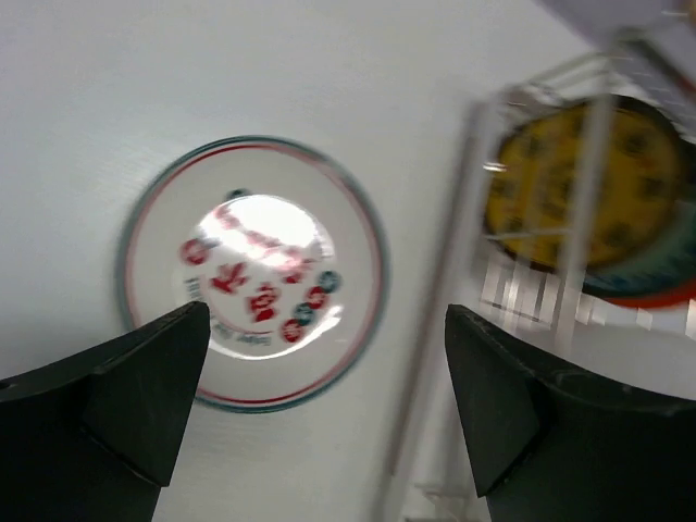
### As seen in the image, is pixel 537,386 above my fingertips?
No.

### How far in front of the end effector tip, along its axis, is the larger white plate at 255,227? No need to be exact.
Around 15 centimeters forward.

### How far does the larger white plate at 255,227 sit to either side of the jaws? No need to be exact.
6 centimeters left or so.

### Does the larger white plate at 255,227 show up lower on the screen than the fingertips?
No.

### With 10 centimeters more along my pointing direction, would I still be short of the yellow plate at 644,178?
yes

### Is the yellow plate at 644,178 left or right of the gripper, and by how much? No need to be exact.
Best guess: 23 centimeters right.

